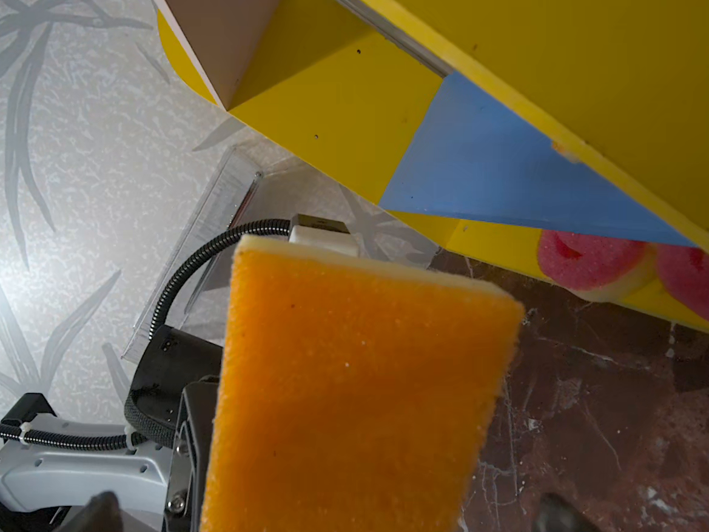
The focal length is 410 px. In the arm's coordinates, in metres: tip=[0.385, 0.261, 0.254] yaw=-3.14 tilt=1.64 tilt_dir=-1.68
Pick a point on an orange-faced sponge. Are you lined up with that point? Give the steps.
Orange-faced sponge: pixel (366, 350)
Spot straight below the gripper: below the picture
Offset right in the picture: about 0.033 m
Offset up in the picture: about 0.013 m
Picture right, in the arm's axes = (cos(yaw), sin(yaw)) = (cos(-3.14), sin(-3.14)) = (-1.000, -0.002)
Picture up, in the arm's axes = (-sin(yaw), cos(yaw)) = (0.002, -1.000)
Move = offset right * picture right + offset up * picture up = 0.033 * (-1.000, -0.002) + 0.013 * (0.002, -1.000) = (-0.033, -0.013) m
Goal = tip + move = (0.385, 0.261) + (-0.033, -0.013) = (0.352, 0.248) m
Length of the move = sqrt((-0.033)^2 + (-0.013)^2) = 0.035 m
Lined up (within 0.02 m)? 0.035 >= 0.02, so no
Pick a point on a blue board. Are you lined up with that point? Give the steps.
Blue board: pixel (480, 168)
Spot straight below the gripper: below the picture
Offset right in the picture: about 0.113 m
Offset up in the picture: about 0.291 m
Picture right, in the arm's axes = (cos(yaw), sin(yaw)) = (cos(-3.14), sin(-3.14)) = (-1.000, -0.002)
Picture up, in the arm's axes = (-sin(yaw), cos(yaw)) = (0.002, -1.000)
Move = offset right * picture right + offset up * picture up = 0.113 * (-1.000, -0.002) + 0.291 * (0.002, -1.000) = (-0.112, -0.291) m
Goal = tip + move = (0.385, 0.261) + (-0.112, -0.291) = (0.273, -0.030) m
Length of the move = sqrt((-0.112)^2 + (-0.291)^2) = 0.312 m
Lined up (within 0.02 m)? 0.312 >= 0.02, so no
